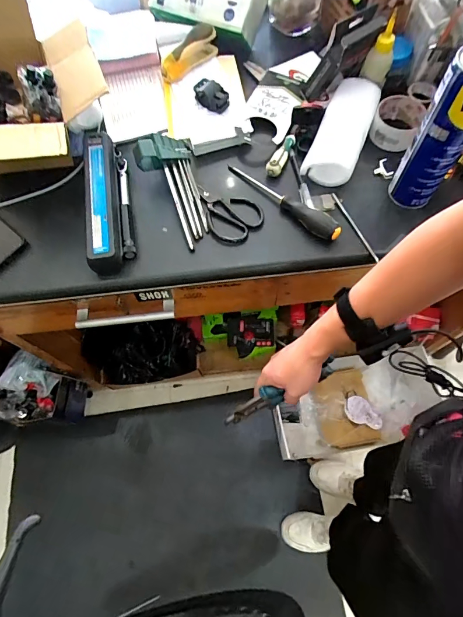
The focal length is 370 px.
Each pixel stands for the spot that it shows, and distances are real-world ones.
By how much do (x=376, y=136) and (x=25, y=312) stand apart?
0.710 metres

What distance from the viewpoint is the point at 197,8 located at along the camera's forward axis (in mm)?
701

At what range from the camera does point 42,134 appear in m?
0.565

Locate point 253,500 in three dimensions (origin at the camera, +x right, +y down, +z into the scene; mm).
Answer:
(72, 613, 1195)

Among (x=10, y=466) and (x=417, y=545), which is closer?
(x=417, y=545)

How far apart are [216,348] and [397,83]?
887 millimetres

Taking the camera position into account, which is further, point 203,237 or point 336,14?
point 336,14

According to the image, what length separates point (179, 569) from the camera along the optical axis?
1.175 meters

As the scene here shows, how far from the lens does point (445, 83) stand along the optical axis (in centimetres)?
43.4

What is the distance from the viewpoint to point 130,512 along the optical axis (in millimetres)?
1219

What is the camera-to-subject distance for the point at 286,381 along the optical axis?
1.670 feet

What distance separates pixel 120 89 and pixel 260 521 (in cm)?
123.1

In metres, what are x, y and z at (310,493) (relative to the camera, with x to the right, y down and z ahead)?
(0.253, 0.591, 1.196)

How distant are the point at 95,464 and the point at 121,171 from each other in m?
1.010

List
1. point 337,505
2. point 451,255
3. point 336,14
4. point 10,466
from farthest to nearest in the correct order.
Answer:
point 10,466
point 337,505
point 336,14
point 451,255

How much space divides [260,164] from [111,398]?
103.5 centimetres

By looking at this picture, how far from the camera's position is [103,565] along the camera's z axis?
1151 mm

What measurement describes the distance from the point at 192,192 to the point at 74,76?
269 millimetres

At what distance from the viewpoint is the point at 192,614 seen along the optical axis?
2.966 ft

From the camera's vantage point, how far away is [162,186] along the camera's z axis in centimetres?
65.4

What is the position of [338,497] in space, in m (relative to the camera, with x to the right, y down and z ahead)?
(0.339, 0.600, 1.183)

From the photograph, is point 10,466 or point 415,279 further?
point 10,466

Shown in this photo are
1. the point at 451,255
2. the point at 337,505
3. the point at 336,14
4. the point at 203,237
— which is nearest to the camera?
the point at 451,255
